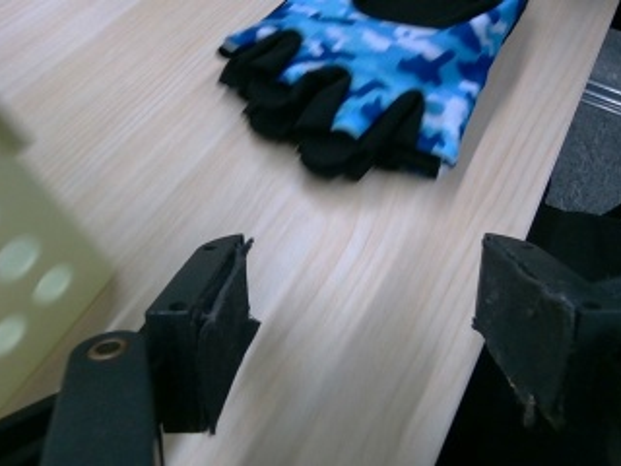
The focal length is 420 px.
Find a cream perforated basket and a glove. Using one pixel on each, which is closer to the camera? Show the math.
Cream perforated basket: at (14, 274), depth ≈ 9.1 cm
Glove: at (356, 72), depth ≈ 14.0 cm
Compare the depths: 9.1 < 14.0
Closer to the camera: cream perforated basket
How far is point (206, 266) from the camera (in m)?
0.079
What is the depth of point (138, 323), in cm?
12.0
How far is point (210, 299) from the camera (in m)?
0.073
